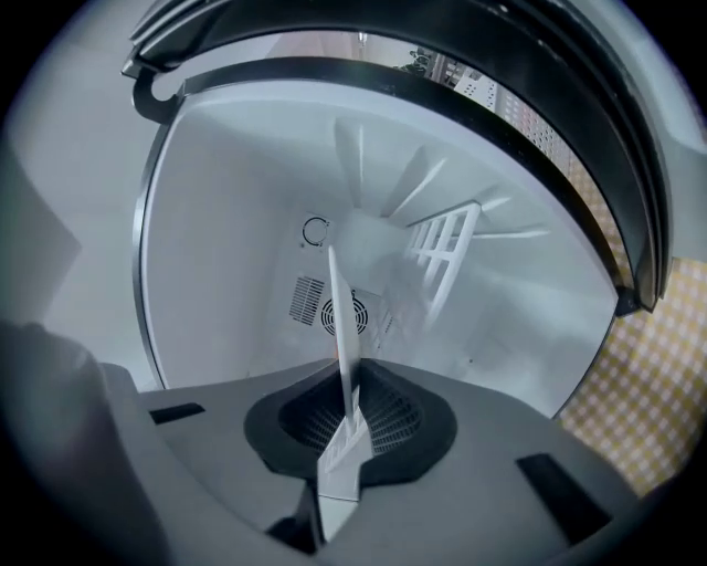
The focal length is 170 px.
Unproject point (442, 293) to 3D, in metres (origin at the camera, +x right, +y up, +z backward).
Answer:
(0.054, -0.008, -0.098)

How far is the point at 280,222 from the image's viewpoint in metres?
0.225

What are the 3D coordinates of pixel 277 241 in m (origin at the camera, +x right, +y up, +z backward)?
(-0.123, 0.062, -0.242)

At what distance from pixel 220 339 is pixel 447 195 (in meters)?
0.277

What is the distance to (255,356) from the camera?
285 millimetres

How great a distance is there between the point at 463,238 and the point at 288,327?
311 millimetres

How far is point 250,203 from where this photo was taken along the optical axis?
148 millimetres

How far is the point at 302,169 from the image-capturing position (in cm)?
12.7

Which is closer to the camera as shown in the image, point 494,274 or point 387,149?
point 387,149

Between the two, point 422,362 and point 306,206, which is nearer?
point 306,206

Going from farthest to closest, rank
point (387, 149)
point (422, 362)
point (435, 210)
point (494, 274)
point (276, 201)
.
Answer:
1. point (422, 362)
2. point (494, 274)
3. point (276, 201)
4. point (435, 210)
5. point (387, 149)

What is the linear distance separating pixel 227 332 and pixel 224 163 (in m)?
0.194

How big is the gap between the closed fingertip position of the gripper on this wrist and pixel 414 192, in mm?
128

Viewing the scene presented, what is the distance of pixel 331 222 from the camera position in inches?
10.05

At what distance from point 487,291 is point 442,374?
0.189 metres

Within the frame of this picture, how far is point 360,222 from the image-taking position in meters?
0.253

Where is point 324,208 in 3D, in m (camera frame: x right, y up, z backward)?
(-0.051, 0.114, -0.246)

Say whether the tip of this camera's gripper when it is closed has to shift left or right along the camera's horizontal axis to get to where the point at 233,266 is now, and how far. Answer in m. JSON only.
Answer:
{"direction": "left", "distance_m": 0.133}

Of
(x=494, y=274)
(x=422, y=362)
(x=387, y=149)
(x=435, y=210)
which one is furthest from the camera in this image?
(x=422, y=362)

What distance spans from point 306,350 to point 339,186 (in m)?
0.296

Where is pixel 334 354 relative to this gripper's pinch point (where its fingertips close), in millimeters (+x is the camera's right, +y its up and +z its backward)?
(-37, -91, -204)

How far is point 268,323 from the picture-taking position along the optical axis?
0.973ft

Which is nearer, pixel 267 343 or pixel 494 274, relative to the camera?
pixel 494 274

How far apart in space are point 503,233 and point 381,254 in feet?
0.579

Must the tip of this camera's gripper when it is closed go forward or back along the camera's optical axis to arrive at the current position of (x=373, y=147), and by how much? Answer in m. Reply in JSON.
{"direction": "back", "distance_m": 0.033}

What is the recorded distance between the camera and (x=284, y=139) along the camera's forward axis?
82 mm

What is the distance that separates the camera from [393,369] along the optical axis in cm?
8.7
